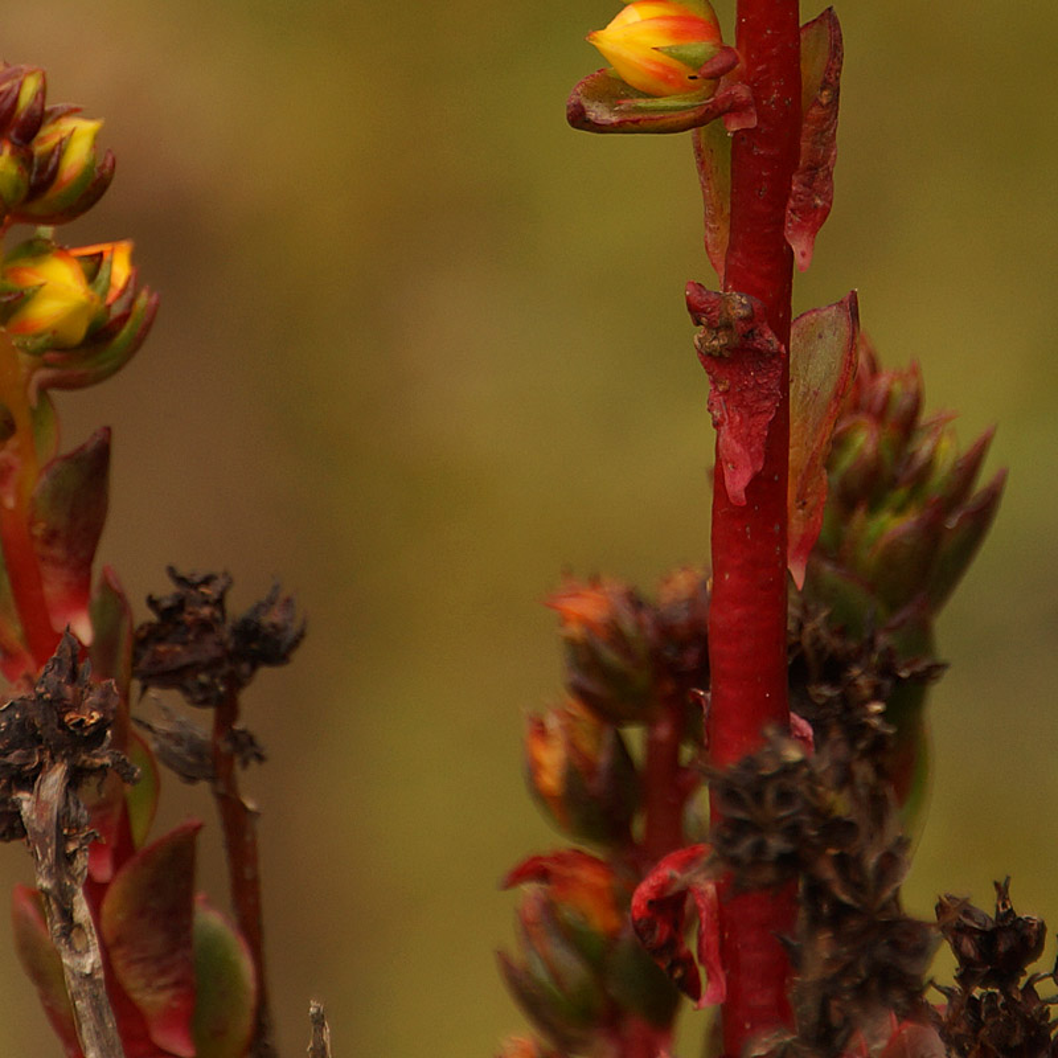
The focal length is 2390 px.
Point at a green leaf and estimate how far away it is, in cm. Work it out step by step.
Pixel: (653, 110)
Endpoints: (566, 105), (753, 110)
Apparent size = sqrt((753 - 566)^2 + (110 - 105)^2) = 187 px
Physical size: about 1.5 cm
Distance from the camera = focal length * physical size / apparent size = 2390 * 1.5 / 187 = 19.2 cm
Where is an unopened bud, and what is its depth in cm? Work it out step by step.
Pixel: (607, 648)
Endpoints: (587, 583), (630, 721)
Apparent size = sqrt((630 - 587)^2 + (721 - 583)^2) = 145 px
Physical size: about 1.4 cm
Distance from the camera = focal length * physical size / apparent size = 2390 * 1.4 / 145 = 23.1 cm
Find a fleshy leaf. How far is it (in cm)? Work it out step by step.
Pixel: (816, 415)
Endpoints: (798, 587), (832, 304)
Apparent size = sqrt((832 - 798)^2 + (587 - 304)^2) = 285 px
Physical size: about 2.4 cm
Distance from the camera = focal length * physical size / apparent size = 2390 * 2.4 / 285 = 20.1 cm
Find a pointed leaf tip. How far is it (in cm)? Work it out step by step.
Pixel: (815, 135)
Endpoints: (802, 270), (828, 8)
Apparent size = sqrt((828 - 802)^2 + (270 - 8)^2) = 263 px
Physical size: about 2.1 cm
Distance from the camera = focal length * physical size / apparent size = 2390 * 2.1 / 263 = 19.1 cm
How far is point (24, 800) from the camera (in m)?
0.204
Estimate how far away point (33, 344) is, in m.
0.217
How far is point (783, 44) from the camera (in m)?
0.189
